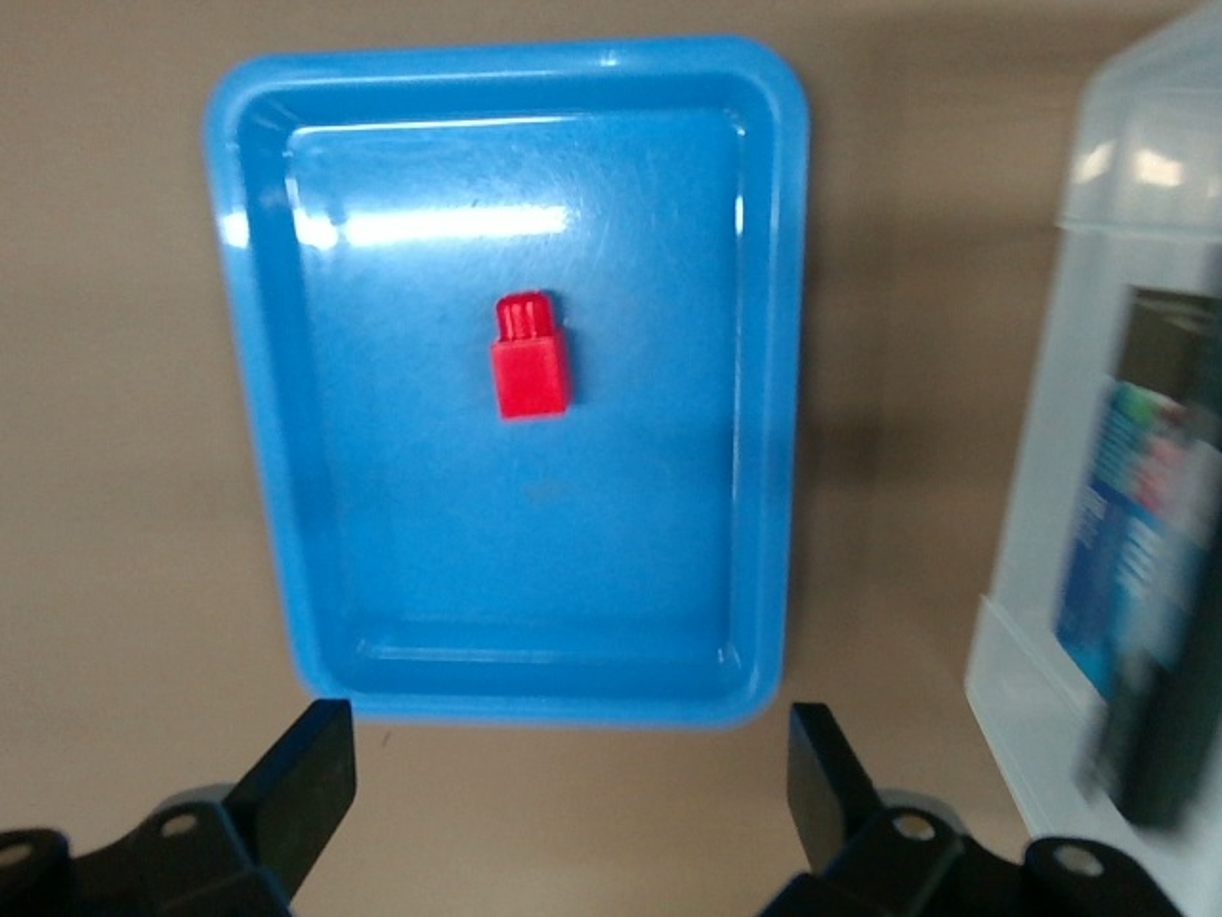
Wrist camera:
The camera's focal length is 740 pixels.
Question: Is this statement false or true: the red block at pixel (527, 360) is larger than the blue tray at pixel (268, 476) in real life?
[A] true
[B] false
Answer: B

Question: Should the robot plan a wider path for the red block at pixel (527, 360) than for the blue tray at pixel (268, 476)?
[A] no
[B] yes
Answer: A

